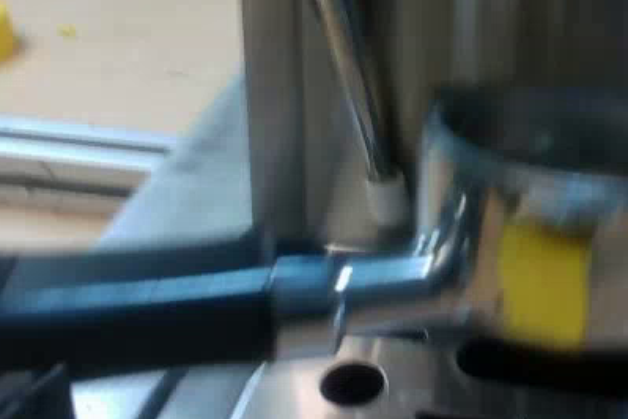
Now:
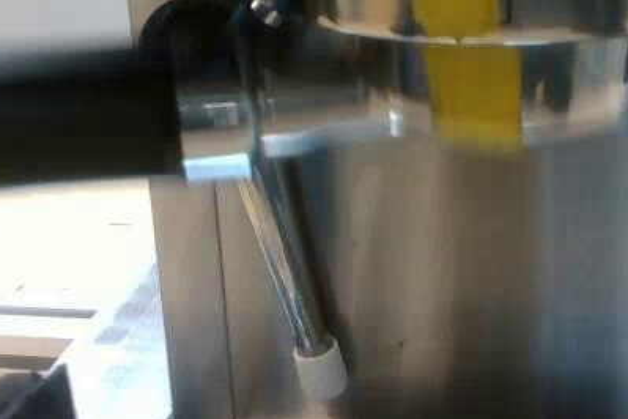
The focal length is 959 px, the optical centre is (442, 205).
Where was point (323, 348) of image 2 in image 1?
[391, 178]
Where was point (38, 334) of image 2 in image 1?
[115, 166]
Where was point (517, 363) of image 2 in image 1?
hidden
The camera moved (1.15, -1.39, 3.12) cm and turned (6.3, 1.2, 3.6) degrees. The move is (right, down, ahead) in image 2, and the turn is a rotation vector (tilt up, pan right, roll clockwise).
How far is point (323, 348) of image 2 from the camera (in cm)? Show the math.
Match in image 1: (391, 178)
Lens distortion: small
Corrected for the turn = (391, 178) rotated by (-6.3, -1.2, -3.6) degrees = (372, 288)
Shift in y = 288 - 348 = -60 px
Pixels from centre = 288 - 205 = 83 px
Depth = (focal length · move down - pixels from centre · move ahead) / shift = (959 · (-1.39) - 83 · 3.12) / (-60) = (-1333.01 - 258.96) / (-60) = -1591.97 / (-60) = 26.5 cm
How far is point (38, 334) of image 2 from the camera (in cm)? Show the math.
Match in image 1: (115, 166)
Lens distortion: small
Corrected for the turn = (115, 166) rotated by (-6.3, -1.2, -3.6) degrees = (93, 293)
Shift in x = 93 - 38 = 55 px
Pixels from centre = 93 - 442 = -349 px
Depth = (focal length · move right - pixels from centre · move ahead) / shift = (959 · 1.15 - (-349) · 3.12) / 55 = (1102.85 - (-1088.88)) / 55 = 2191.73 / 55 = 39.8 cm
